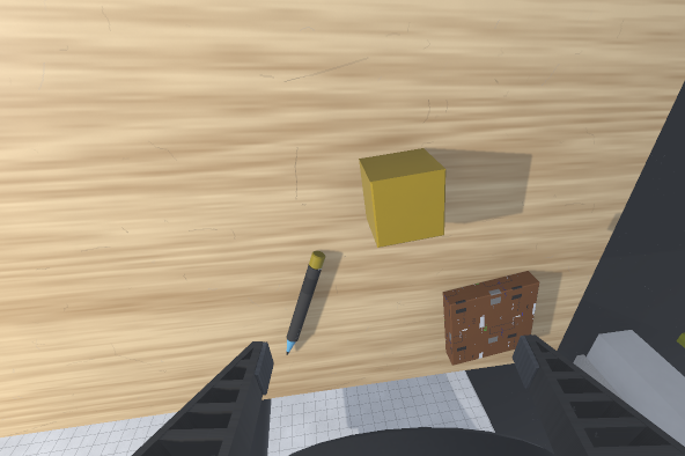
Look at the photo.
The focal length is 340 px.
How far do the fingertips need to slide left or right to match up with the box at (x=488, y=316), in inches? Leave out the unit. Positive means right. 4.3
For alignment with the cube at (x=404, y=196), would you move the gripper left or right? right
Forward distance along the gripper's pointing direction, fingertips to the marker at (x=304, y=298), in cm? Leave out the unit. 12.8
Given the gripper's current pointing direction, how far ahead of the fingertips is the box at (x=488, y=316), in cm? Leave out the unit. 14.3
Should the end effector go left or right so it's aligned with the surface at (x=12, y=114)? left
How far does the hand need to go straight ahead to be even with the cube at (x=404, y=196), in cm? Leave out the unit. 11.0
